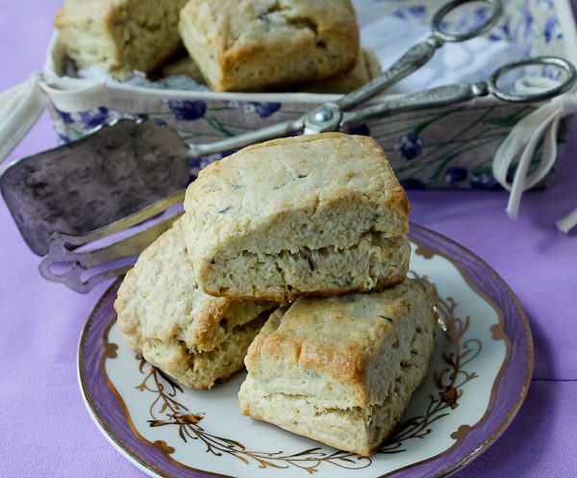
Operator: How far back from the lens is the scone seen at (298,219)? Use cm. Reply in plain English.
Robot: The scone seen at (298,219) appears at a camera distance of 34 centimetres.
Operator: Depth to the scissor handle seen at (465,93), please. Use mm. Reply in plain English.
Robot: Measured from the camera, the scissor handle seen at (465,93) is 443 millimetres away.
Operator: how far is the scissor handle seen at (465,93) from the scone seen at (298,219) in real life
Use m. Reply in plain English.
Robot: distance from the scone seen at (298,219) to the scissor handle seen at (465,93) is roughly 0.13 metres
